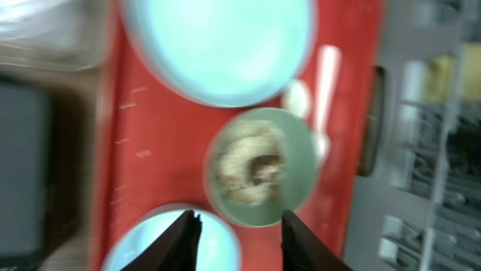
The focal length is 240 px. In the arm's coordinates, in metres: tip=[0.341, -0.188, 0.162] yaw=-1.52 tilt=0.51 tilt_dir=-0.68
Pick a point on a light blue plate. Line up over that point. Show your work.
Light blue plate: at (226, 48)
Spot straight below the gripper: (181, 154)
Error right in the image ~ 0.046 m
Error up in the image ~ 0.111 m
Image right, in the arm's axes = (cos(yaw), sin(yaw)) = (cos(-1.52), sin(-1.52)) = (0.051, -0.999)
Image up, in the arm's axes = (-sin(yaw), cos(yaw)) = (0.999, 0.051)
Move = error right * image right + error up * image up = 0.046 * (0.051, -0.999) + 0.111 * (0.999, 0.051) = (0.113, -0.040) m
New position = tip + move = (0.341, -0.188) + (0.113, -0.040) = (0.454, -0.228) m
Length of the move = sqrt(0.113**2 + (-0.040)**2) = 0.120 m
Lined up already (within 0.02 m)? 0.120 >= 0.02, so no
